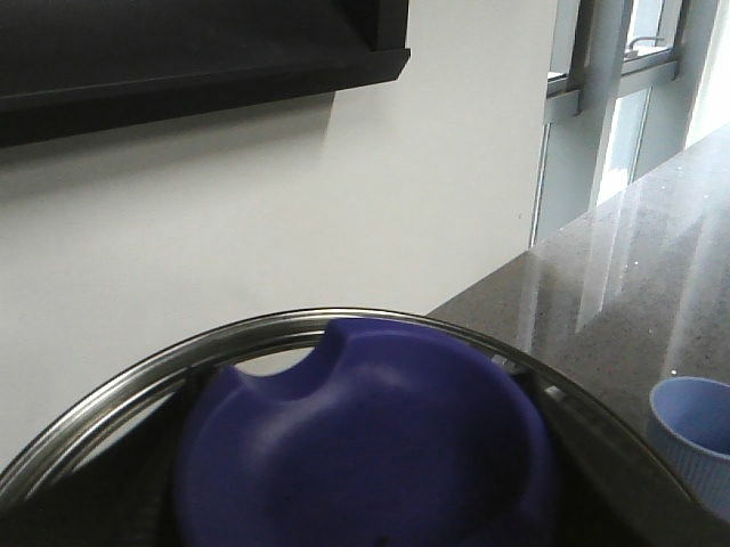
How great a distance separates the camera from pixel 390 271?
0.602 m

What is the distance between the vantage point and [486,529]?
0.091 m

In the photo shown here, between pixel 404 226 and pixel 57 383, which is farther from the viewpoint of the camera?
pixel 404 226

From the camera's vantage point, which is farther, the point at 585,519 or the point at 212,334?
the point at 212,334

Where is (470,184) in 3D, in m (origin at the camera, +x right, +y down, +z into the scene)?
(0.124, -0.079, 0.667)

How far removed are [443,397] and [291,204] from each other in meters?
0.368

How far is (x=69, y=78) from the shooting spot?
0.259 metres

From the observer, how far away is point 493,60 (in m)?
0.615

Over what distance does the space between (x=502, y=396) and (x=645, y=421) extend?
502 mm

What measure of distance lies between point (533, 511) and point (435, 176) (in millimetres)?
531

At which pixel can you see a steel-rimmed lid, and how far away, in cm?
(286,325), 19.2 cm

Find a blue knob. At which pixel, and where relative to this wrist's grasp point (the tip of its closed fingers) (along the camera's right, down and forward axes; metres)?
[365, 446], offset (0.000, 0.002, -0.014)

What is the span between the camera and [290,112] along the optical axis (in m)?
0.430

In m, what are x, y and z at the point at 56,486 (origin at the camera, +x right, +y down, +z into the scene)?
(-0.038, 0.029, 0.070)

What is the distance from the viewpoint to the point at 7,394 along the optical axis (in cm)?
34.3

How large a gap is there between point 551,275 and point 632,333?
0.480 ft

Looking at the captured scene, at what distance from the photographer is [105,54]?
27.3 centimetres

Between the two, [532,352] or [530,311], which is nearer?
[532,352]

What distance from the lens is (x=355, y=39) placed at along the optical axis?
385 mm
